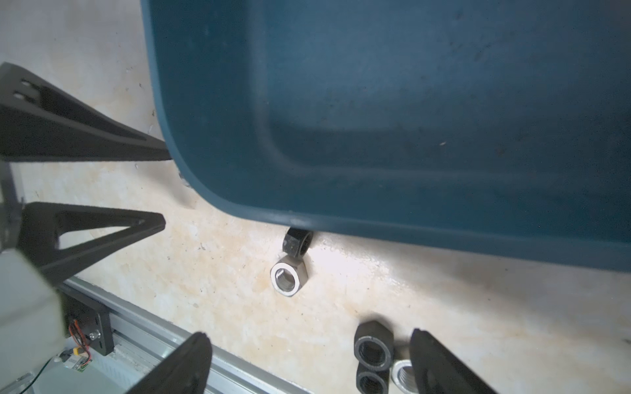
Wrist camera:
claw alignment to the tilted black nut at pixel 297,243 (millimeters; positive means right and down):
[-10, -8]
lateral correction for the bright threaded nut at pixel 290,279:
left
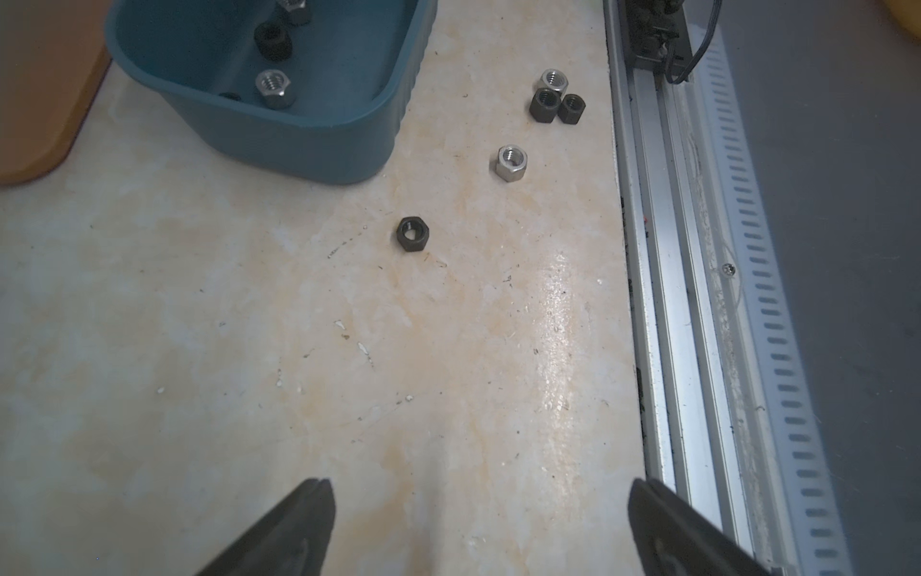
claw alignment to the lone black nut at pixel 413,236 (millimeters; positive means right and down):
[-41, -24]
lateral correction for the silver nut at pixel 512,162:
right
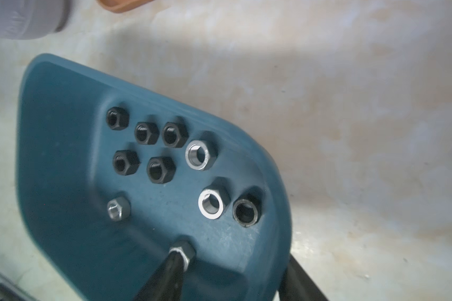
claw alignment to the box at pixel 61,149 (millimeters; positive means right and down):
[-160, -15]
